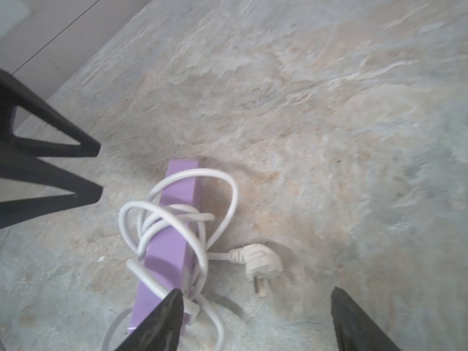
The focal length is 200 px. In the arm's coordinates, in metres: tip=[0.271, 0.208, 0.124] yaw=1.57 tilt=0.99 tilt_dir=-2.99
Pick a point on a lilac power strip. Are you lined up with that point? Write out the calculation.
Lilac power strip: at (168, 259)
Where the gripper would land if it went straight down: (284, 300)
Error right in the picture ≈ -0.090 m
Error up in the picture ≈ 0.027 m
Picture right, in the arm's axes = (cos(yaw), sin(yaw)) = (cos(1.57), sin(1.57)) = (0.001, 1.000)
Picture up, in the arm's axes = (-sin(yaw), cos(yaw)) = (-1.000, 0.001)
Move = error right * picture right + error up * picture up = -0.090 * (0.001, 1.000) + 0.027 * (-1.000, 0.001) = (-0.027, -0.090) m
New position = tip + move = (0.271, 0.208) + (-0.027, -0.090) = (0.244, 0.118) m
Length of the move = sqrt((-0.027)^2 + (-0.090)^2) = 0.094 m
Lined up (within 0.02 m)? 0.094 >= 0.02, so no
